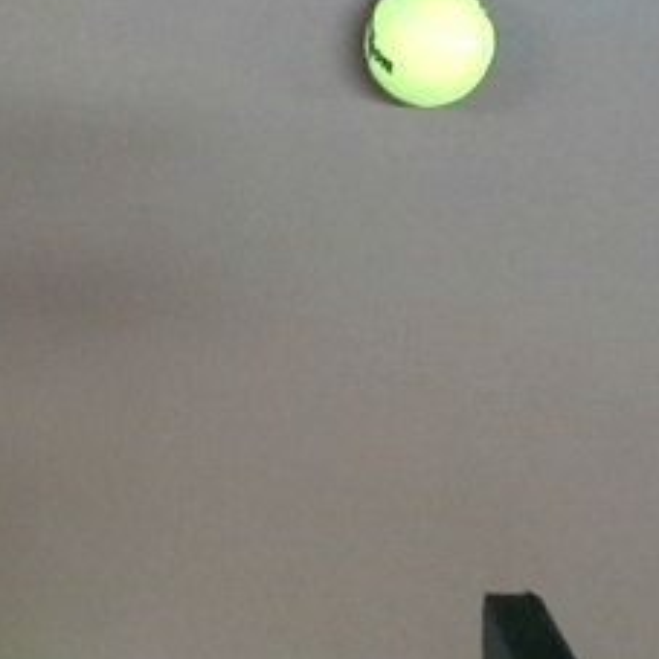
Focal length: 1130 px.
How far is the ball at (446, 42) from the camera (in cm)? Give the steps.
Actual size ≈ 6.6 cm
Opposite edges: (367, 42), (494, 42)
Apparent size = 494 − 367 = 127 px
Distance = focal length × actual size ÷ apparent size = 1130 × 6.6 ÷ 127 = 58.7 cm
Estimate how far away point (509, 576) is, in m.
0.709
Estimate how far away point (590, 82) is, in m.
0.636
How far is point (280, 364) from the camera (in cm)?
68.0
